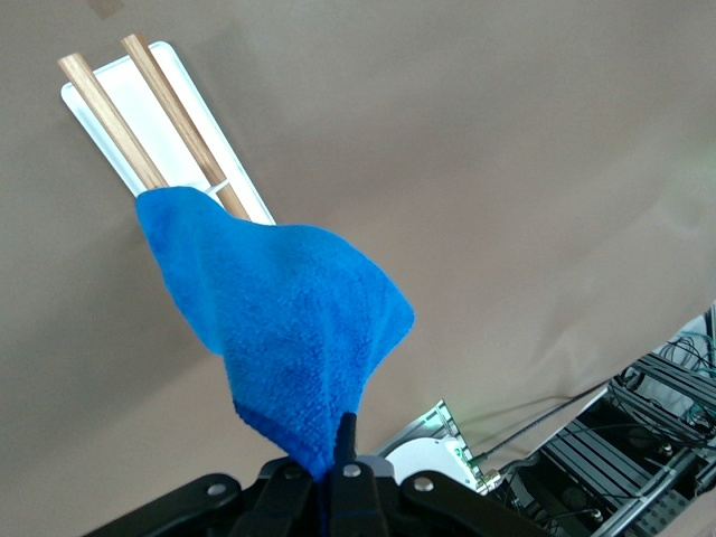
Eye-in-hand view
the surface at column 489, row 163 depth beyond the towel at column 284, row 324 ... 44.6 centimetres.
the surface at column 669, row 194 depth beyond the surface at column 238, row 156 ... 29.7 centimetres.
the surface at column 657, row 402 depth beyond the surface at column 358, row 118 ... 127.6 centimetres.
